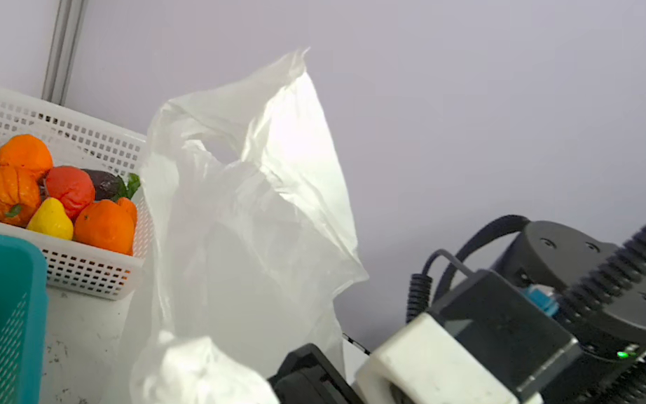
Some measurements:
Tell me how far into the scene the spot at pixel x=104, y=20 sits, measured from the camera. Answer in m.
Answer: That's 0.714 m.
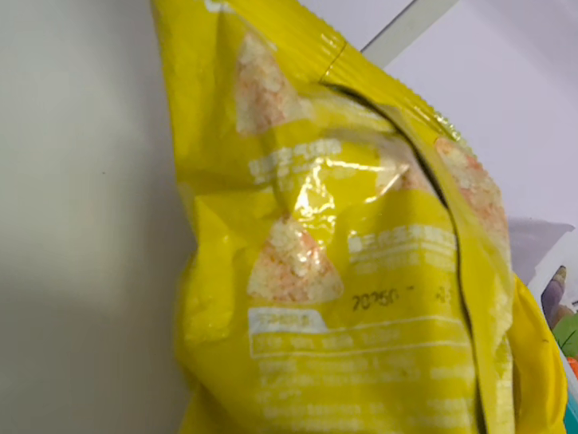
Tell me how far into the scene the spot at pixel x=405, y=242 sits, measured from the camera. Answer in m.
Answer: That's 0.105 m.
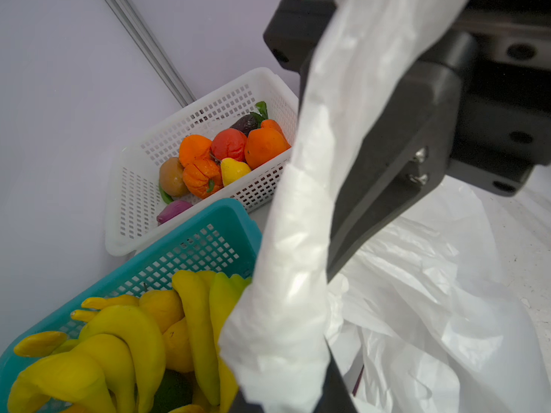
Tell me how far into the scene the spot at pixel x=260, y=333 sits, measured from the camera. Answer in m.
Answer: That's 0.061 m.
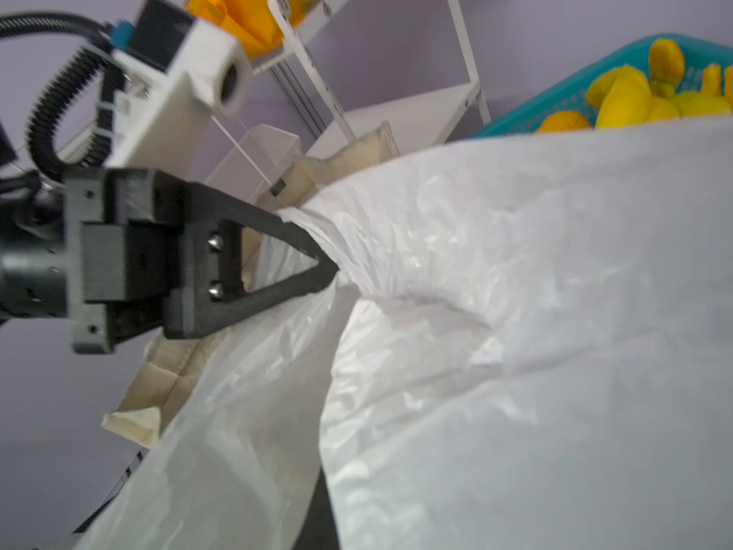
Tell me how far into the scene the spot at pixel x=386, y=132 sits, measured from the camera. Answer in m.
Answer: That's 0.254 m.
